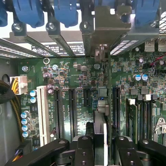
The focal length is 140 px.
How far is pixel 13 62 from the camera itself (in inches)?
7.49

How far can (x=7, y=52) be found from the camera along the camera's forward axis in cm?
13.7

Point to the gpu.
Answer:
[100,113]

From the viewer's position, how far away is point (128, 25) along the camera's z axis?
0.08 m

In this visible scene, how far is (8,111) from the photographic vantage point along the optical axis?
7.23 inches

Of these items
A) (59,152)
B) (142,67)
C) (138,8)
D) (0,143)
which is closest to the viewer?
(138,8)

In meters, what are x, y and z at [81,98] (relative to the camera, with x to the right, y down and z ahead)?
(-0.001, 0.021, 0.194)

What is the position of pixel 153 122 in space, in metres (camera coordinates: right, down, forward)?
(0.103, 0.058, 0.192)

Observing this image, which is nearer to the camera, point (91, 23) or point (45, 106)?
point (91, 23)

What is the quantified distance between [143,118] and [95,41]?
0.14 meters

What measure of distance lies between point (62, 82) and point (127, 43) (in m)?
0.11

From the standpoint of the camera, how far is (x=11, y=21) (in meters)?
0.08

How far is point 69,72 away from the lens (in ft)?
0.63

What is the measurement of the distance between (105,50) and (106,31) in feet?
0.13

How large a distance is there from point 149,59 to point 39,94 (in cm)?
15.8

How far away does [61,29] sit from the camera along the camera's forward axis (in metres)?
0.09

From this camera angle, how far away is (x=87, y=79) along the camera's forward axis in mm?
192
